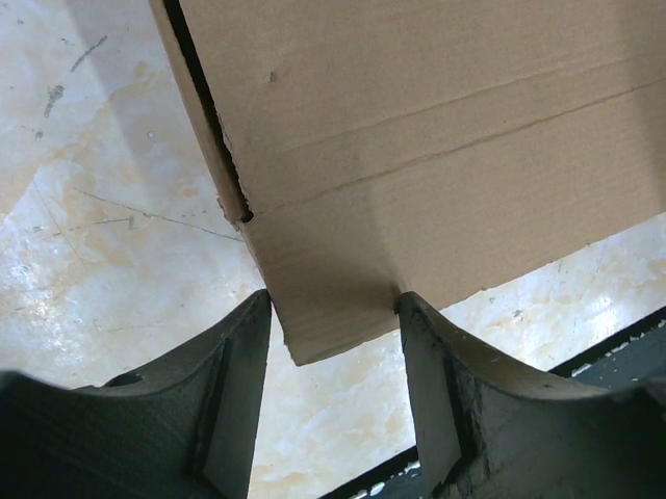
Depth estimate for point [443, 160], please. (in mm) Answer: approx. 144 millimeters
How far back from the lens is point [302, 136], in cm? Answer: approx. 13.0 centimeters
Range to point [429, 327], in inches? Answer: approx. 4.3 inches
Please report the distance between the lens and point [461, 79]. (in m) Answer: approx. 0.141 meters
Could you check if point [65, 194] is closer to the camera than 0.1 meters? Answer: no
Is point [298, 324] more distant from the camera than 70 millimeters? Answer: yes
